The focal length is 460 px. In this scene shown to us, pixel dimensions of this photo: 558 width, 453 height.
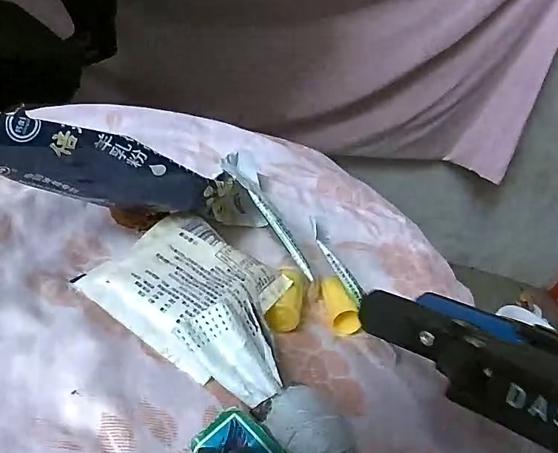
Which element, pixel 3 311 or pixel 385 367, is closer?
pixel 3 311

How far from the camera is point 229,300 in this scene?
166mm

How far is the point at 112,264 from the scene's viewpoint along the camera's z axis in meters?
0.169

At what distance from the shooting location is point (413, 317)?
0.165 m

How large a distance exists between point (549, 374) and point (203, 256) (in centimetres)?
13.2

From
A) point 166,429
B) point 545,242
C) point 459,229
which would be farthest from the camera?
point 545,242

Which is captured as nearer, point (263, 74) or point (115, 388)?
point (115, 388)

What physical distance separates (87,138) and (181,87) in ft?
2.905

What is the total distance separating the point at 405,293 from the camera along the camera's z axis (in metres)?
0.258

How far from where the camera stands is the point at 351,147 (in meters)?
1.230

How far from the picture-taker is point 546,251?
78.66 inches

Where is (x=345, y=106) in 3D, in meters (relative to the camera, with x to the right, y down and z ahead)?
(0.175, -0.315, 1.142)

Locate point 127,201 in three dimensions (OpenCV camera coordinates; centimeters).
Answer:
(-5.8, -1.1, 17.1)

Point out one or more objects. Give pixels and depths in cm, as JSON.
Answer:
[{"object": "white printed sachet", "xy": [193, 296], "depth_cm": 16.3}, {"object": "crumpled grey wad", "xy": [311, 431], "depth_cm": 12.1}, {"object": "dark blue wrapper", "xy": [97, 166], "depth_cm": 14.9}]

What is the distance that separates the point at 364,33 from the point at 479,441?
1.039m

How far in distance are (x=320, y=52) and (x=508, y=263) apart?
1.412 m

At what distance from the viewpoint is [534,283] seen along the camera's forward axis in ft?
7.016

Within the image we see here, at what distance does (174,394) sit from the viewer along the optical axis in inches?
5.23
